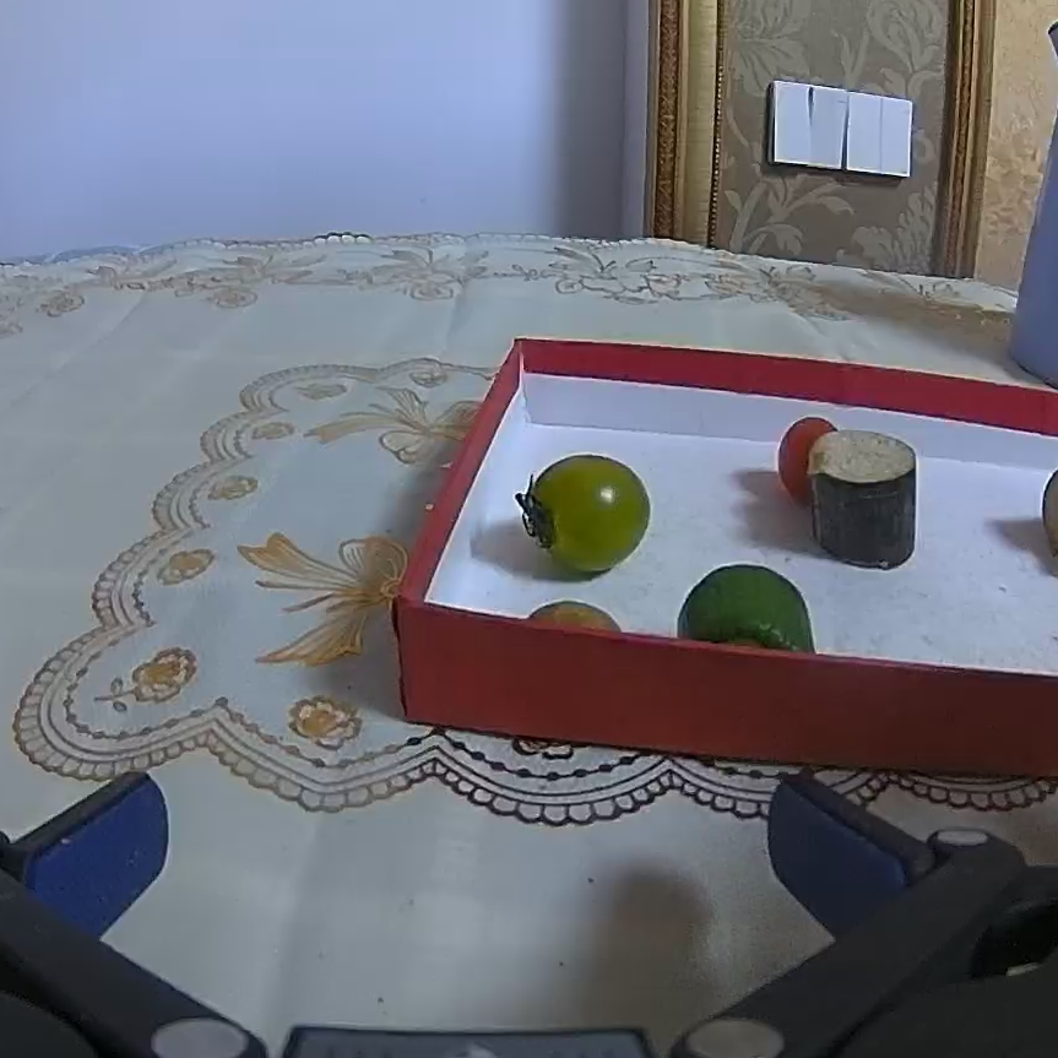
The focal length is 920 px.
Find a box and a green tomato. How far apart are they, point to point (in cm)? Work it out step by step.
Box: pixel (863, 723), depth ≈ 18.1 cm
Green tomato: pixel (590, 511), depth ≈ 24.6 cm
Offset across the image ≈ 7.1 cm
Depth offset = 24.6 - 18.1 = 6.5 cm
Straight-line distance = √(offset across the image² + depth offset²) = √(7.1² + 6.5²) = 9.6 cm
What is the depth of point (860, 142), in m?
0.831
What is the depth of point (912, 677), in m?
0.172
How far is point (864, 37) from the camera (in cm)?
77.8
